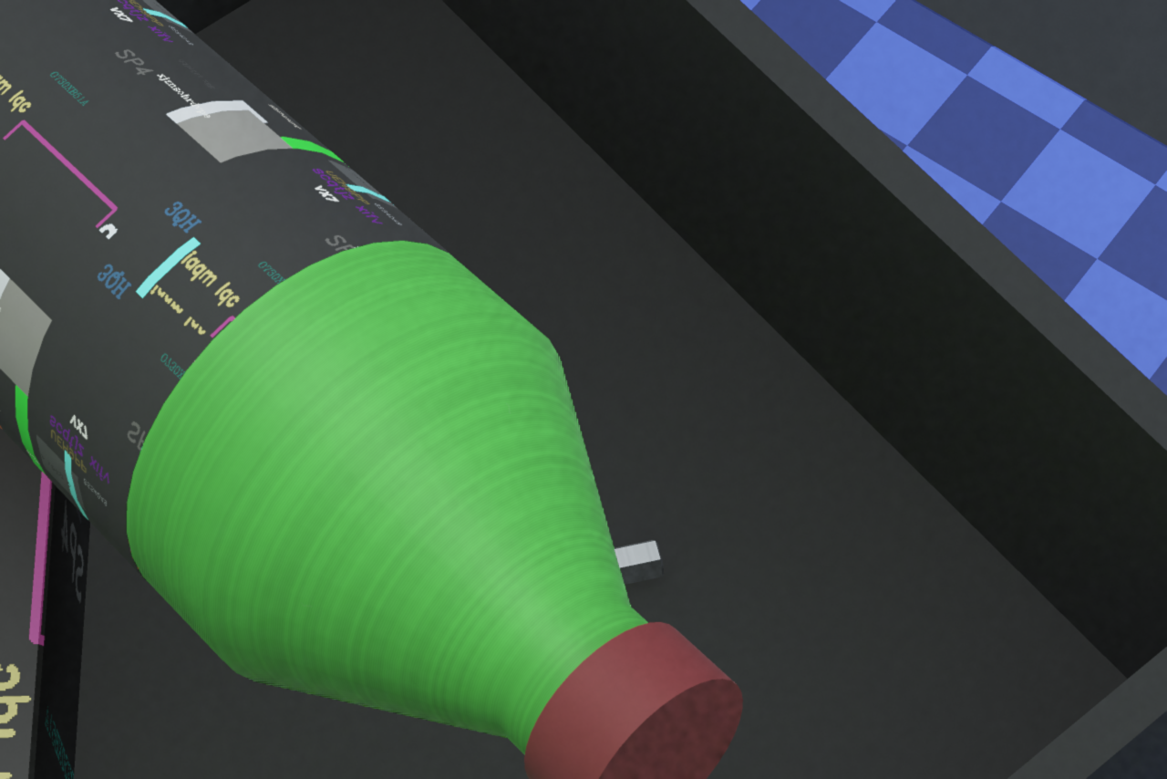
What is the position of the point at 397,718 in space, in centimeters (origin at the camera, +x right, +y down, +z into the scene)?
(-3.4, 6.0, 49.1)

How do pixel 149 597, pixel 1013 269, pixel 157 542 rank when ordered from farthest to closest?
pixel 149 597
pixel 1013 269
pixel 157 542

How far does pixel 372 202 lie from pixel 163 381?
0.046m

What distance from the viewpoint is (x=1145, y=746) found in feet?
1.399

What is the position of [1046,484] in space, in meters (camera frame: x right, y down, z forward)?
(0.083, 0.017, 0.480)

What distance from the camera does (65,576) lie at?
0.478 metres

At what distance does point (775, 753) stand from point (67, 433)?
15.2 centimetres

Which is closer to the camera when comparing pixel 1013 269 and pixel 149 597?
pixel 1013 269

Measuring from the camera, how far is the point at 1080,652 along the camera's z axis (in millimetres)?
500

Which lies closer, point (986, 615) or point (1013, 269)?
point (1013, 269)

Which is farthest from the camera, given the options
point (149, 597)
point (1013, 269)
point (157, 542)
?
point (149, 597)

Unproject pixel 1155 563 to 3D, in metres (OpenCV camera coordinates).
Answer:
(0.099, 0.030, 0.464)

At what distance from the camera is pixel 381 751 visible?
1.600 feet

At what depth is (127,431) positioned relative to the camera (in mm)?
395

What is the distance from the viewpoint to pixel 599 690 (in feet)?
1.213

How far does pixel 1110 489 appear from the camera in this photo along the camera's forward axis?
46.2 centimetres

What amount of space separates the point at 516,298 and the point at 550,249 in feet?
0.045

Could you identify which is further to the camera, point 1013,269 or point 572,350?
point 572,350

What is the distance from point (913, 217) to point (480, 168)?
0.394ft

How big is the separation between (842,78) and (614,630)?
0.223 m

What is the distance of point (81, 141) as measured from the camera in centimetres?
41.4

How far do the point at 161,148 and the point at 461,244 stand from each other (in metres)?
0.138

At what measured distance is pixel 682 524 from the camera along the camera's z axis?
1.681ft
